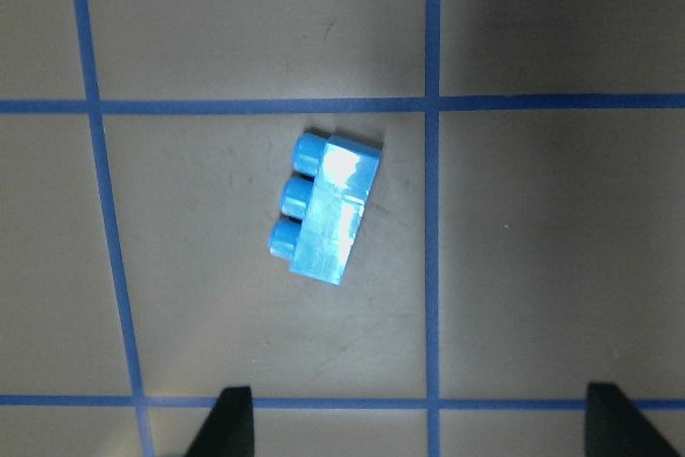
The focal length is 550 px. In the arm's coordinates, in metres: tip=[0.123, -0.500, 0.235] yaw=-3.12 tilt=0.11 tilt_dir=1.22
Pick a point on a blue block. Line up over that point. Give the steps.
Blue block: at (338, 166)
Where the gripper would land: (411, 202)
Offset right in the picture ≈ -0.048 m
Offset up in the picture ≈ 0.033 m
Picture right, in the arm's axes = (cos(yaw), sin(yaw)) = (cos(-3.12), sin(-3.12)) = (-1.000, -0.022)
Picture up, in the arm's axes = (-sin(yaw), cos(yaw)) = (0.022, -1.000)
Move = offset right × picture right + offset up × picture up = -0.048 × (-1.000, -0.022) + 0.033 × (0.022, -1.000) = (0.049, -0.032) m
Goal = tip + move = (0.123, -0.500) + (0.049, -0.032) = (0.172, -0.532) m
Length of the move = √(0.049² + (-0.032)²) = 0.059 m
Lined up before the move (within 0.02 m)? 0.059 ≥ 0.02, so no
